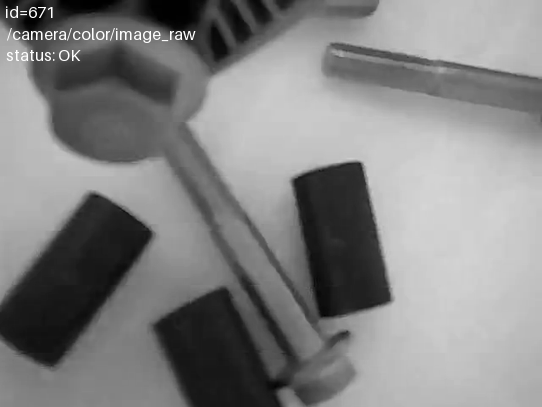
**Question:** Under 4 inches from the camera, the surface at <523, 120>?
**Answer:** No

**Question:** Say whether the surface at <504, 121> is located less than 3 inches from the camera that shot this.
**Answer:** No

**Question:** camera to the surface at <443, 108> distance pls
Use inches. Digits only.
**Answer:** 8.2

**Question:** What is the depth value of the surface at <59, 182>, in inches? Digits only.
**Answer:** 9.2

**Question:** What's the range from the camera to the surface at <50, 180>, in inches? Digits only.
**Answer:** 9.2

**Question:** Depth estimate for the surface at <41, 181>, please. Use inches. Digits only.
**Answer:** 9.2

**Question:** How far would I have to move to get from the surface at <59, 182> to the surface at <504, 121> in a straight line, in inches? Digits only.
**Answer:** 10.0

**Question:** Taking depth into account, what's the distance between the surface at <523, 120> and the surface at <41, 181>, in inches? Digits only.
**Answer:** 10.9

